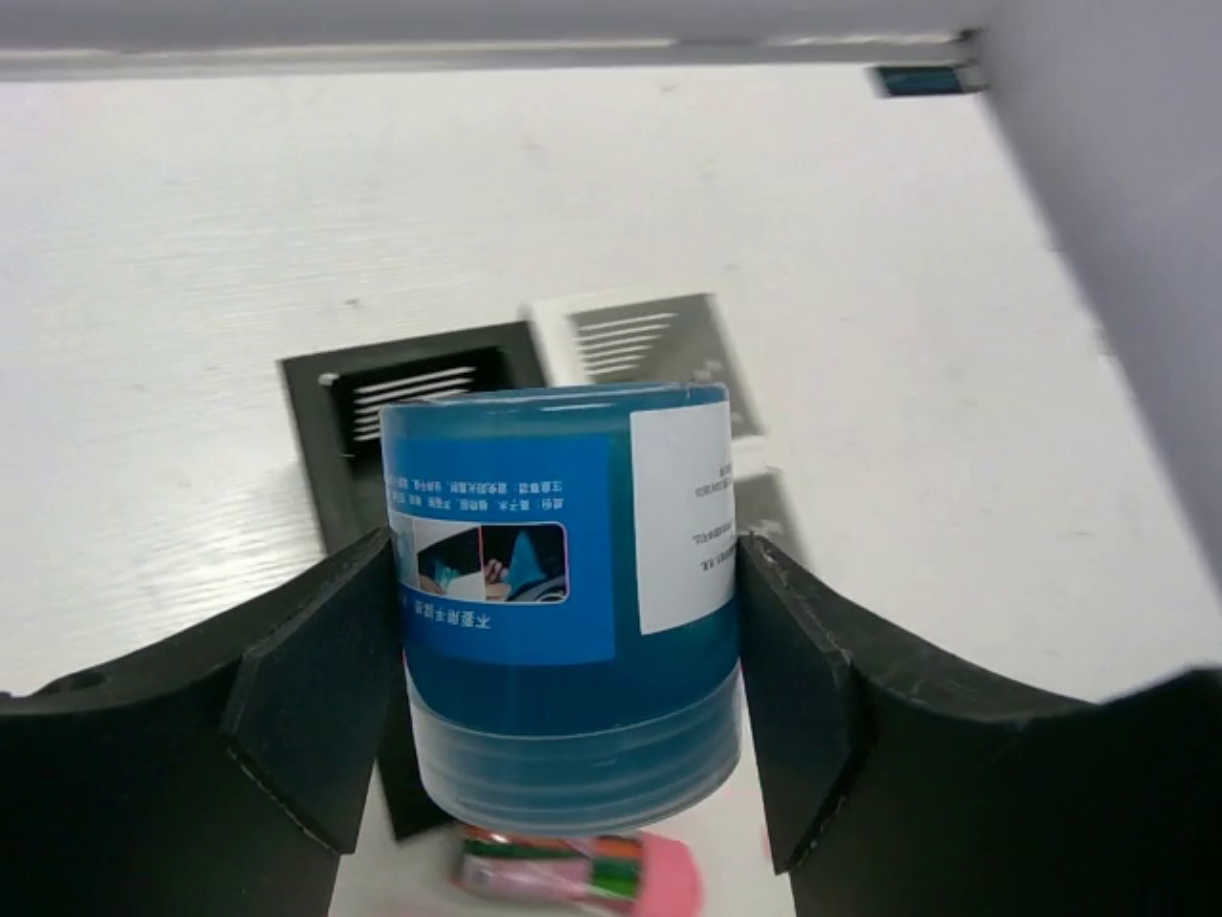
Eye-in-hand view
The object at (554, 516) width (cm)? Approximately 5.8 centimetres.
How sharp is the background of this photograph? It is somewhat blurred.
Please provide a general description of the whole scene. A dark two-jawed gripper holds a blue cylindrical container whose printed label appears upside down. Behind it, a black rectangular object, some grey and white items and a multicoloured object with a pink end rest on a white surface.
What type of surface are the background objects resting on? A plain white, flat surface.
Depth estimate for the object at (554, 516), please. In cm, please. Approximately 11.3 centimetres.
